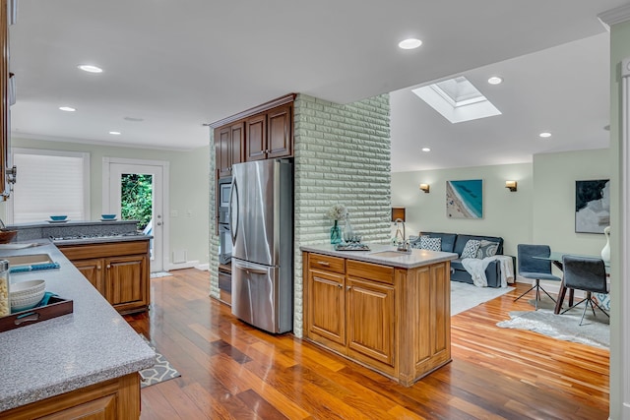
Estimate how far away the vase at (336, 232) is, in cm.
371.7
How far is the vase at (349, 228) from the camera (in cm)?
356.8
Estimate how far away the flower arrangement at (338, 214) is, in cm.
366.6
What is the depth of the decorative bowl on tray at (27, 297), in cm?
143.4
